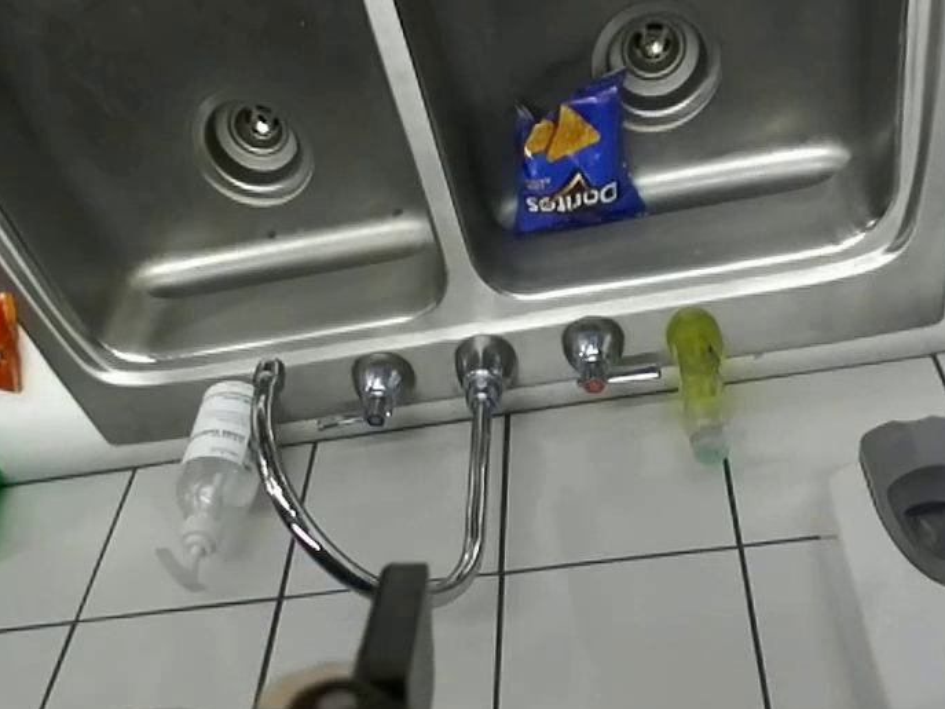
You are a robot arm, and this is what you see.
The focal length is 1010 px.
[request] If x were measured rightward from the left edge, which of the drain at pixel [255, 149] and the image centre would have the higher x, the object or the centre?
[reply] the centre
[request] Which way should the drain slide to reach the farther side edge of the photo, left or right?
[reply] right
